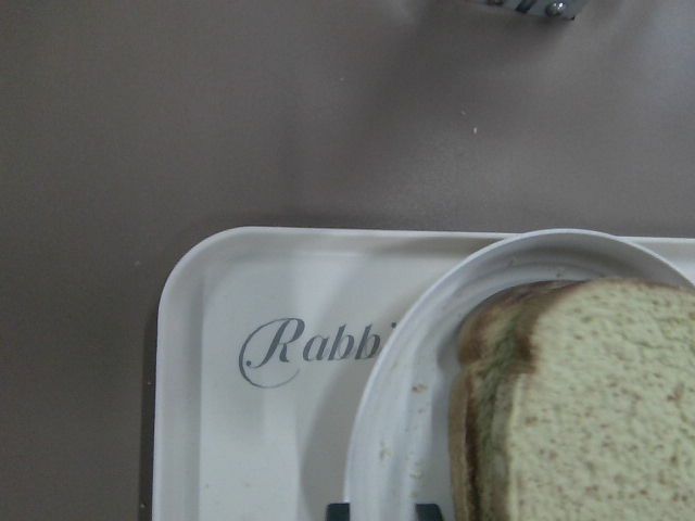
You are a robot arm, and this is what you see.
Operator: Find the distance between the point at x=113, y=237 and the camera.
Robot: Approximately 19.5 centimeters
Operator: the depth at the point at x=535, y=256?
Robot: Approximately 21.5 centimeters
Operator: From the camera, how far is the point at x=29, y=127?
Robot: Approximately 19.4 centimeters
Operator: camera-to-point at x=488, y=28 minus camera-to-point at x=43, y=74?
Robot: Approximately 5.1 centimeters
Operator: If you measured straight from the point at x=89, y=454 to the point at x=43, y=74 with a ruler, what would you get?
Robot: Approximately 14.7 centimeters
